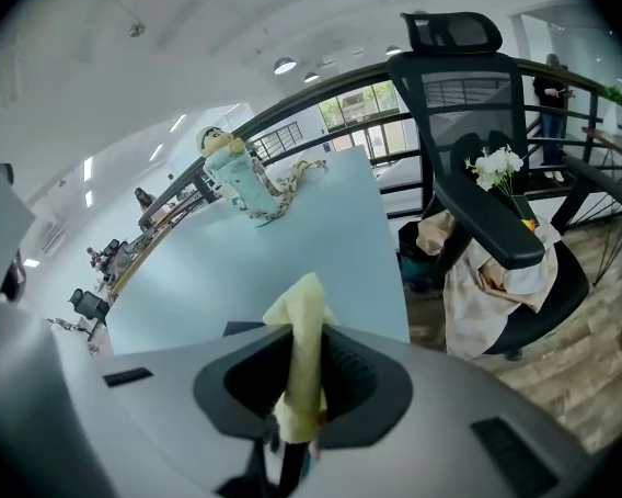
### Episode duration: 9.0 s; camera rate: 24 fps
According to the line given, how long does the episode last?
9.0 s

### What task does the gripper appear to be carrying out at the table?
wiping the table with a cloth

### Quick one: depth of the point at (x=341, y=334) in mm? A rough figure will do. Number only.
85

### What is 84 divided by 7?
12

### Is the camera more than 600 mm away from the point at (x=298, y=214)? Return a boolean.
False

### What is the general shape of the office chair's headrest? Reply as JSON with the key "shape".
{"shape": "rounded rectangle"}

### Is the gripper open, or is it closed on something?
The gripper is closed on something.

